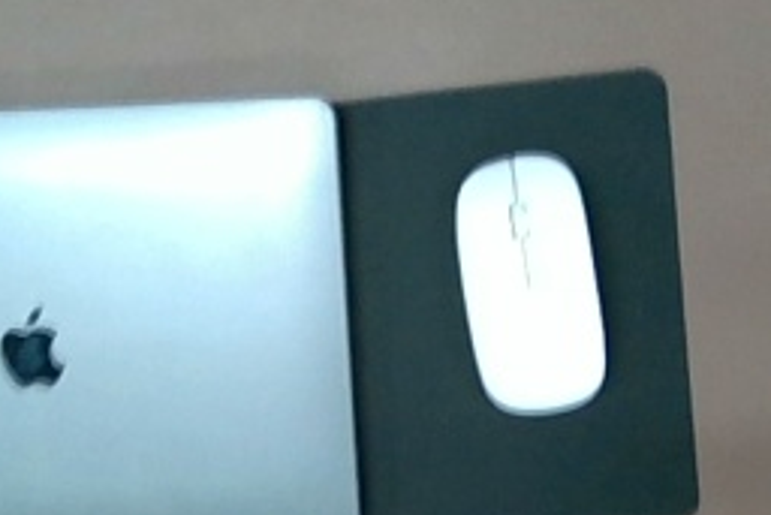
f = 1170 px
(1) How wide does the hand have to open to take the white mouse at [531, 302] in millimetres?
Solution: 58 mm
(2) how big is the white mouse at [531, 302] lengthwise
(Unit: millimetres)
Solution: 117 mm
(3) Give an estimate of the distance between the laptop at [16, 335] and the white mouse at [531, 302]. (Unit: millimetres)
Solution: 241 mm
